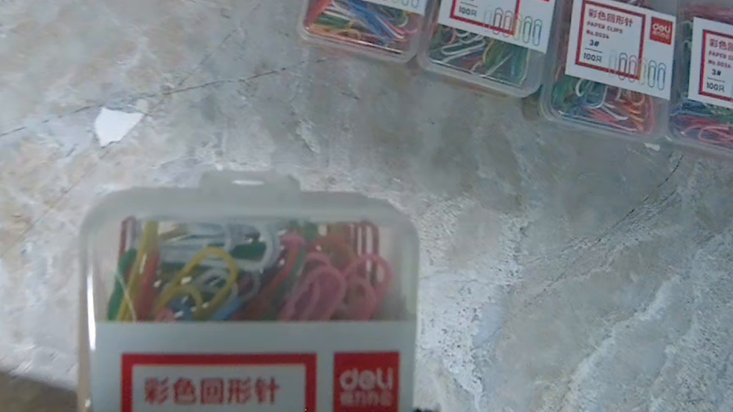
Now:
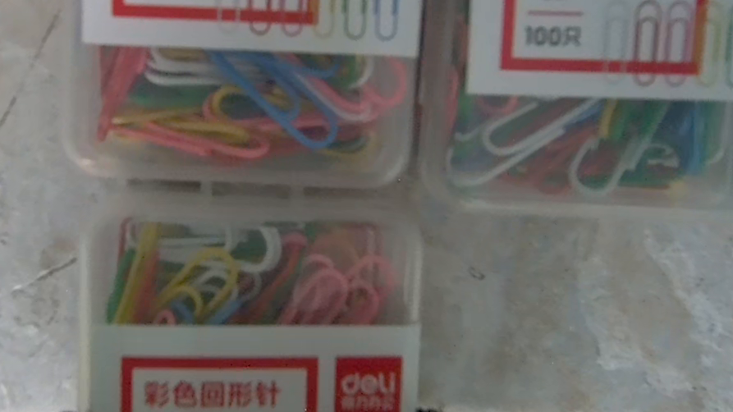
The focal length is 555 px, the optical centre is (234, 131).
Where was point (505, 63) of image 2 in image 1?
[451, 15]
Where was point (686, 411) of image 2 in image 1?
[513, 204]
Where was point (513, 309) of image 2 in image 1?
[444, 140]
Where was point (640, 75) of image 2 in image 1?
[494, 31]
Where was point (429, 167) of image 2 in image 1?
[420, 53]
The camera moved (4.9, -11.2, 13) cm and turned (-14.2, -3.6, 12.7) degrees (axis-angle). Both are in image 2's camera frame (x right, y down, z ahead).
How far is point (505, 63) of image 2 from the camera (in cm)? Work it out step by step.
Match in image 1: (451, 15)
Lens distortion: small, but non-square pixels can throw off triangulation
Depth ~ 7.9 cm
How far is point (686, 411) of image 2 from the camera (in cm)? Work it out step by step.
Match in image 1: (513, 204)
Lens distortion: small, but non-square pixels can throw off triangulation
Depth ~ 11.0 cm
